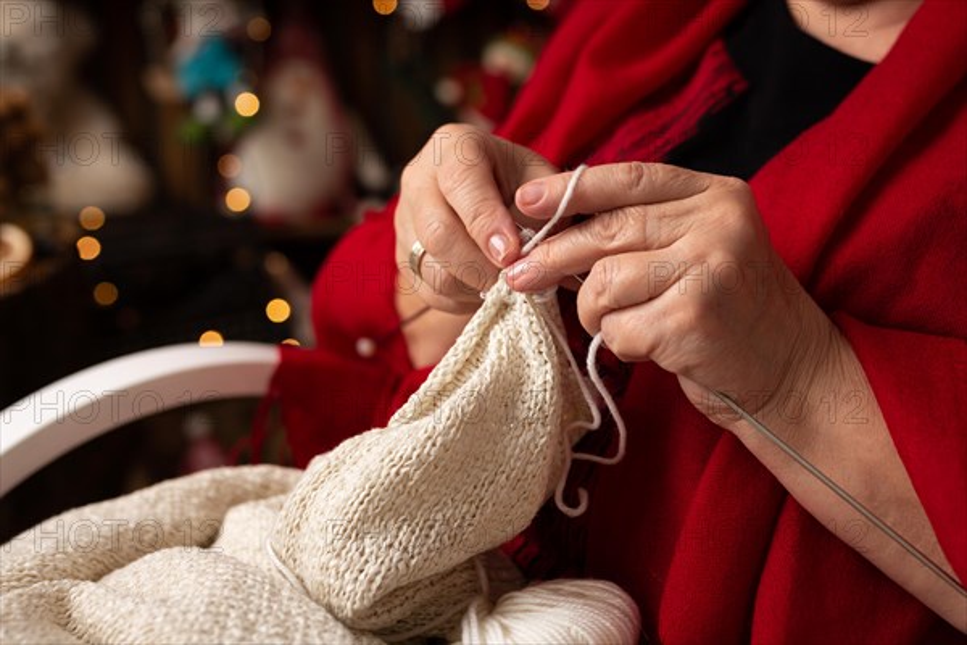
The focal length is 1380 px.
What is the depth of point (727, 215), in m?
0.78
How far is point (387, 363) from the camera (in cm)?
112.0
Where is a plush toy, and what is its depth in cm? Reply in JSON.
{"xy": [297, 136], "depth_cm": 186.2}
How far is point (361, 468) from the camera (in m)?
0.82
